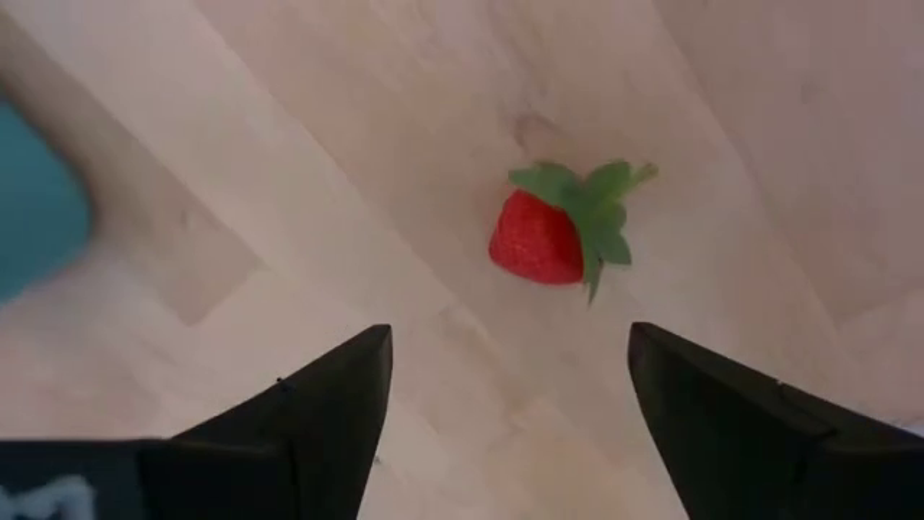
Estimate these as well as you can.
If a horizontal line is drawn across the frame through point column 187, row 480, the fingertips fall above it.
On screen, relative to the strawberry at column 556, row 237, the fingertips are lower.
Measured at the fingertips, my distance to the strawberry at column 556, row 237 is 0.03m.
